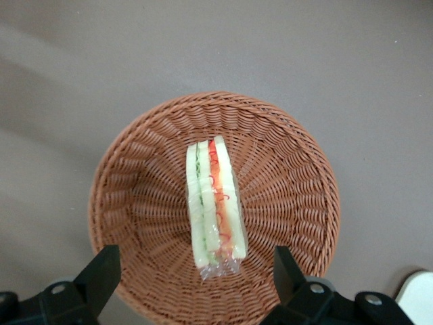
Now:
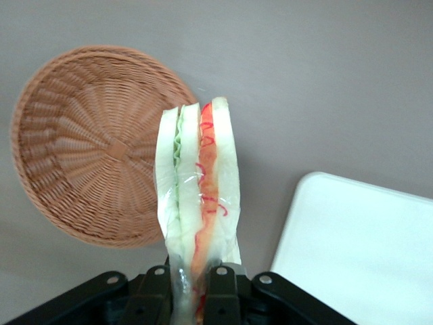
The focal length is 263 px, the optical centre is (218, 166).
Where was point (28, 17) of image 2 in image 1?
[140, 43]
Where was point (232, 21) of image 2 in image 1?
[368, 93]
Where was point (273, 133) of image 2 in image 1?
[387, 220]
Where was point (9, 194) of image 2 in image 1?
[54, 239]
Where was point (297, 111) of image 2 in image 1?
[417, 200]
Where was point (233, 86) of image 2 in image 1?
[354, 161]
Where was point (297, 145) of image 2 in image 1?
[410, 236]
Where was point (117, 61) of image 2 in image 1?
[249, 115]
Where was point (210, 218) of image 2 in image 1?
moved
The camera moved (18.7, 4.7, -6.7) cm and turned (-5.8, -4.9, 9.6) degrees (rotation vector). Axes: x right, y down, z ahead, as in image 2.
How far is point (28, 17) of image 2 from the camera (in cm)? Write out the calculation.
Same point in image 1: (140, 43)
Lens distortion: small
With the camera's turn undone = (140, 43) rotated by (5.8, 4.9, -9.6) degrees = (139, 26)
Disparity in x = 139 - 28 = 111 px
Pixels from centre = 139 - 218 = -79 px
Depth = (focal length · move right - pixels from centre · move ahead) / disparity = (263 · 18.7 - (-79) · (-6.7)) / 111 = (4918.1 - 529.3) / 111 = 4388.8 / 111 = 39.5 cm
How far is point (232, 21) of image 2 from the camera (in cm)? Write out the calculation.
Same point in image 1: (368, 93)
Lens distortion: small
With the camera's turn undone = (368, 93) rotated by (5.8, 4.9, -9.6) degrees = (388, 30)
Disparity in x = 388 - 232 = 156 px
Pixels from centre = 388 - 218 = 170 px
Depth = (focal length · move right - pixels from centre · move ahead) / disparity = (263 · 18.7 - 170 · (-6.7)) / 156 = (4918.1 - (-1139)) / 156 = 6057.1 / 156 = 38.8 cm
